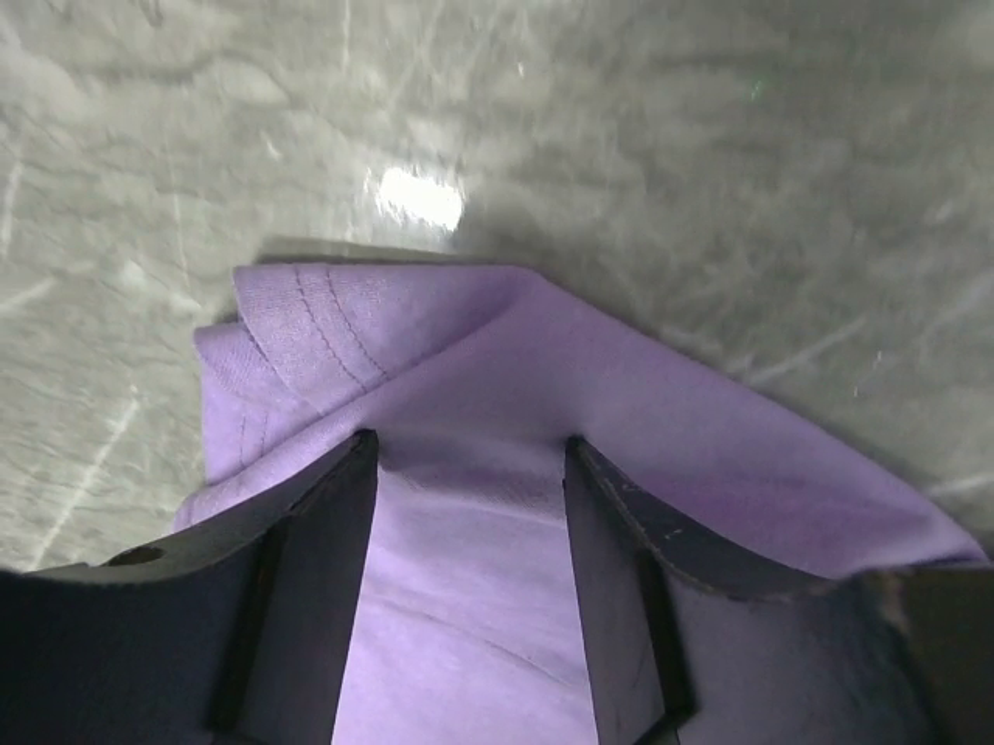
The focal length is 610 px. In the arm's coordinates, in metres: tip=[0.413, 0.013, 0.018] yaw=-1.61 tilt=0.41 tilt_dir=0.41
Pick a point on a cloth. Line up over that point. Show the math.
Cloth: pixel (474, 365)
Spot straight below the gripper: (472, 444)
Gap right in the picture ~ 0.001 m
Gap up in the picture ~ 0.022 m
Picture right, in the arm's axes = (cos(yaw), sin(yaw)) = (cos(-1.61), sin(-1.61)) = (-0.039, -0.999)
Picture up, in the arm's axes = (-sin(yaw), cos(yaw)) = (0.999, -0.039)
Move = gap right * picture right + gap up * picture up = 0.001 * (-0.039, -0.999) + 0.022 * (0.999, -0.039) = (0.022, -0.002) m
Goal = tip + move = (0.413, 0.013) + (0.022, -0.002) = (0.435, 0.011) m
Length of the move = sqrt(0.022**2 + (-0.002)**2) = 0.022 m
Lined up before moving (within 0.02 m)? 0.022 >= 0.02, so no
